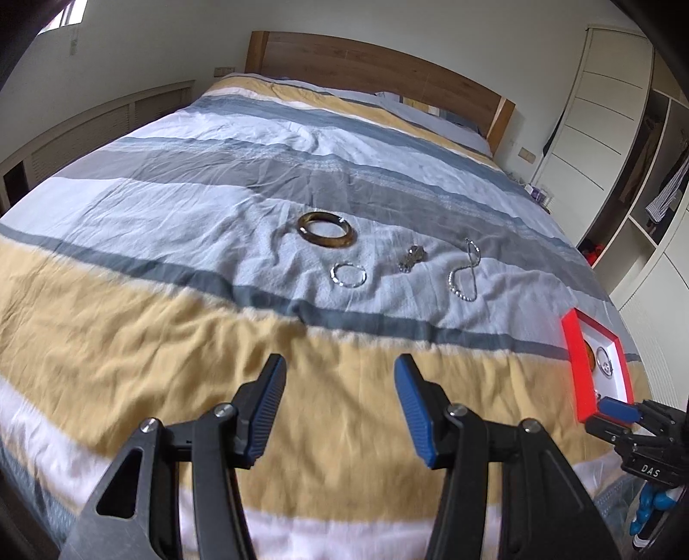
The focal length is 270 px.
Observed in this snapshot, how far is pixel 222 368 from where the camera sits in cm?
18.6

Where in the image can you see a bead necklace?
(465, 276)

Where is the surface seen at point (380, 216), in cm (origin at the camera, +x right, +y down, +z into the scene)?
(6.2, -11.8, 40.7)

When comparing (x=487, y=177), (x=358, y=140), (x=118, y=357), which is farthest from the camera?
(x=487, y=177)

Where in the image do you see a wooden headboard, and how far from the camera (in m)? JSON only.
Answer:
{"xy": [370, 69], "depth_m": 1.237}

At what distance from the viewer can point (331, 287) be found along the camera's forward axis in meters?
0.28

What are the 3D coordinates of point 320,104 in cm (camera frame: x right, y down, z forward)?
(-10.2, -91.0, 105.9)

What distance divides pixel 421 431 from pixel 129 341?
23.2cm

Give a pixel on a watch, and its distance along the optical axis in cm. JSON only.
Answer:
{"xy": [412, 259], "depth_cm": 35.1}

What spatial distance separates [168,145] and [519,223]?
92.7 centimetres

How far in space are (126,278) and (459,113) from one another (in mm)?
1948

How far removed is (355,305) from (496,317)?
0.672 feet

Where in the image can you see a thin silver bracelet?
(348,275)

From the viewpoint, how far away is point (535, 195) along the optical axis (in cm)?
147.6

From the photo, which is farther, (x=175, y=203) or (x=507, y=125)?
(x=507, y=125)

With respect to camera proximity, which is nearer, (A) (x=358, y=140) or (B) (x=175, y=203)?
(B) (x=175, y=203)

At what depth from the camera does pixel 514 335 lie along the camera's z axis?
0.30 m

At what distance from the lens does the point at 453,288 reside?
0.33m

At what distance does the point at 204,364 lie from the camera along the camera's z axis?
0.597ft

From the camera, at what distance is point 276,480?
141 millimetres

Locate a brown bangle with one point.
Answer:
(326, 229)

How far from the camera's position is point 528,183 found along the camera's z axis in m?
1.52

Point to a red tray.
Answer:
(575,366)
